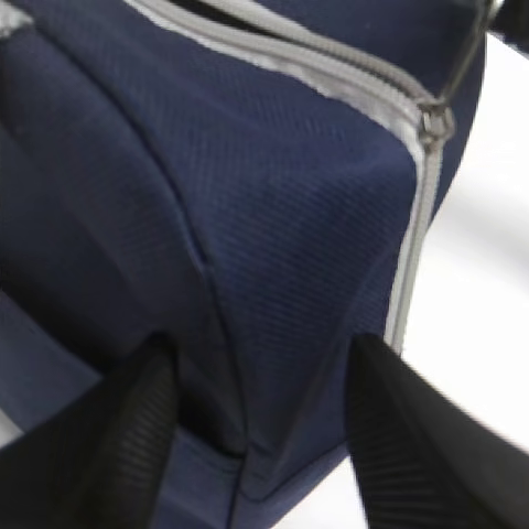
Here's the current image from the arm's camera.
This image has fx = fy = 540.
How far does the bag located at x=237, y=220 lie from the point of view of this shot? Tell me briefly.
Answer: The depth is 0.090 metres.
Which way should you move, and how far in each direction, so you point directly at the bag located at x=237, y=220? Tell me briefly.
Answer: You'd go 0.006 metres left and 0.048 metres up.
